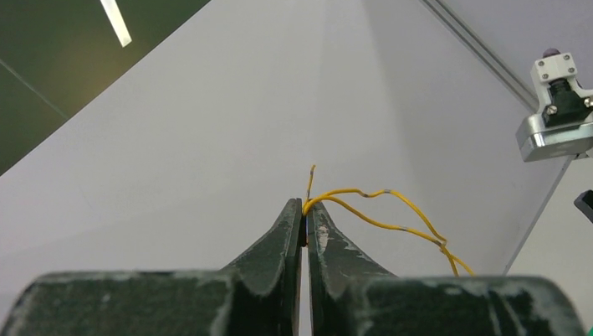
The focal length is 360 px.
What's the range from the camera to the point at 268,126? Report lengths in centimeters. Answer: 79
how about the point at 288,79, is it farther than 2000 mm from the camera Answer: no
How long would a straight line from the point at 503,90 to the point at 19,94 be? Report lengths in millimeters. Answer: 2641
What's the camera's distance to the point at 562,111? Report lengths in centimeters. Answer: 21
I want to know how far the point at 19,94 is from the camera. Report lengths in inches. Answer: 89
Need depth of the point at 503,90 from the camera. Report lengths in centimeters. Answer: 94
